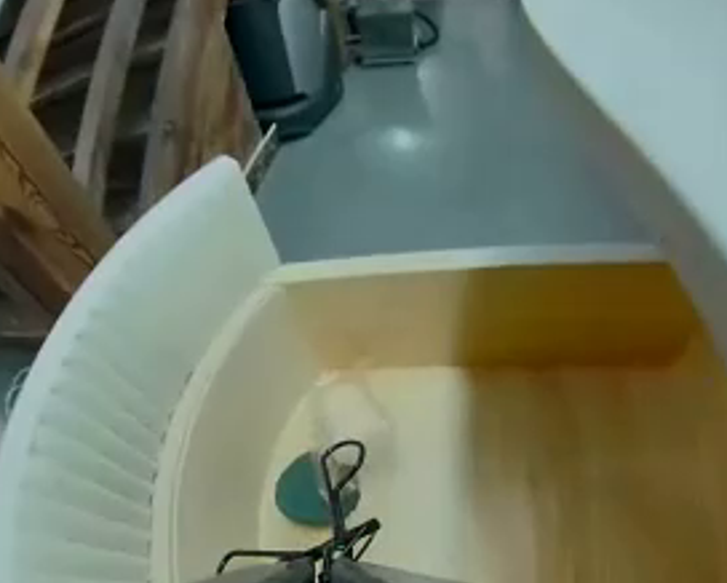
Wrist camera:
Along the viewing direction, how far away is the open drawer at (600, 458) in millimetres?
231
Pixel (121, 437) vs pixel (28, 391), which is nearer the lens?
pixel (28, 391)
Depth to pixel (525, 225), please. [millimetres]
1177
